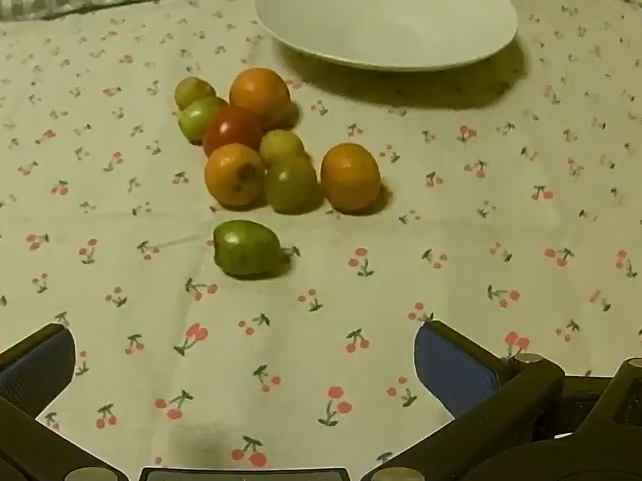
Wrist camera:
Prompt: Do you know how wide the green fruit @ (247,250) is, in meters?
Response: 0.032

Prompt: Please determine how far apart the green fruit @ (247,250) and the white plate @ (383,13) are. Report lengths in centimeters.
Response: 29.2

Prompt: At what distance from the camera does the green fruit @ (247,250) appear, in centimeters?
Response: 25.4

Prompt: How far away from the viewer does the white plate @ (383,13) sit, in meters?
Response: 0.436

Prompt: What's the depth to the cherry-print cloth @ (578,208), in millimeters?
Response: 264

